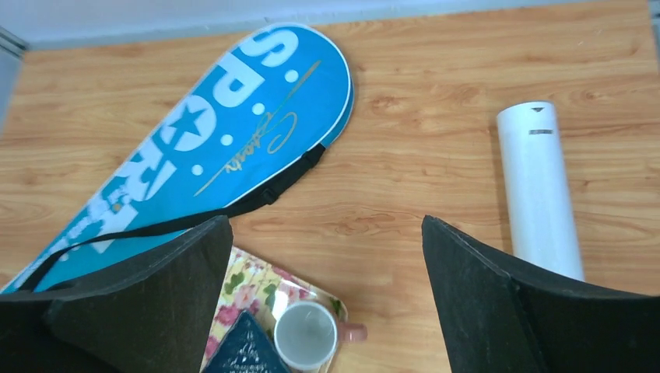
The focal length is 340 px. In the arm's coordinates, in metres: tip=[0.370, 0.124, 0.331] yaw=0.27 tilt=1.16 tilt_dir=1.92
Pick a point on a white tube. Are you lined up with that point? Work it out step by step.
White tube: pixel (544, 235)
Spot straight below the gripper: (369, 261)
Offset right in the picture ≈ 0.198 m
Offset up in the picture ≈ 0.021 m
Picture right, in the arm's axes = (cos(yaw), sin(yaw)) = (cos(0.27), sin(0.27)) = (0.964, 0.267)
Picture up, in the arm's axes = (-sin(yaw), cos(yaw)) = (-0.267, 0.964)
Move = offset right · picture right + offset up · picture up = 0.198 · (0.964, 0.267) + 0.021 · (-0.267, 0.964) = (0.185, 0.073) m
New position = tip + move = (0.370, 0.124) + (0.185, 0.073) = (0.555, 0.197) m
Length of the move = √(0.185² + 0.073²) = 0.199 m
Lined up (within 0.02 m)? 0.199 ≥ 0.02, so no
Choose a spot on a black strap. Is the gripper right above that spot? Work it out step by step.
Black strap: pixel (262, 197)
Spot straight below the gripper: (369, 261)
Offset right in the picture ≈ -0.153 m
Offset up in the picture ≈ 0.093 m
Picture right, in the arm's axes = (cos(yaw), sin(yaw)) = (cos(0.27), sin(0.27)) = (0.964, 0.267)
Picture up, in the arm's axes = (-sin(yaw), cos(yaw)) = (-0.267, 0.964)
Move = offset right · picture right + offset up · picture up = -0.153 · (0.964, 0.267) + 0.093 · (-0.267, 0.964) = (-0.172, 0.049) m
New position = tip + move = (0.370, 0.124) + (-0.172, 0.049) = (0.198, 0.173) m
Length of the move = √((-0.172)² + 0.049²) = 0.179 m
Lined up (within 0.02 m)? 0.179 ≥ 0.02, so no
